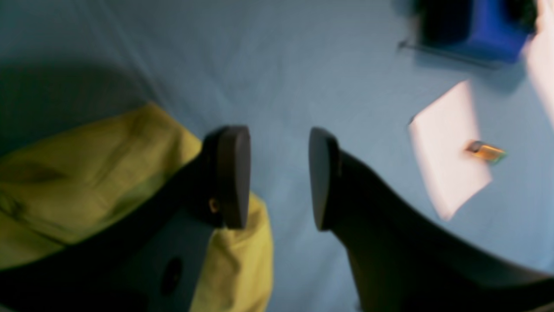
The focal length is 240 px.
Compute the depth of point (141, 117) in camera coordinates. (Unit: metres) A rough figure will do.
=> 0.16 metres
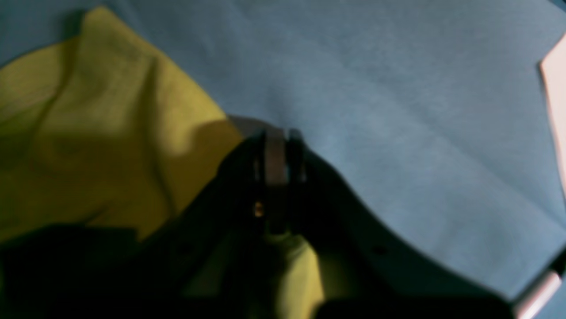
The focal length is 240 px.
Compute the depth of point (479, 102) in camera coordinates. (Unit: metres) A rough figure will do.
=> 0.14 metres
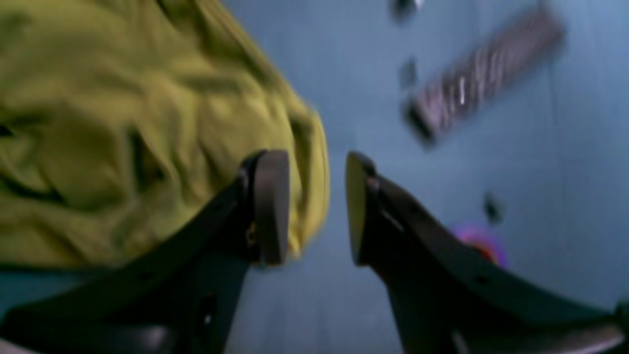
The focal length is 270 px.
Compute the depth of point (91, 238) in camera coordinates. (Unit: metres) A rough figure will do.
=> 0.20 metres
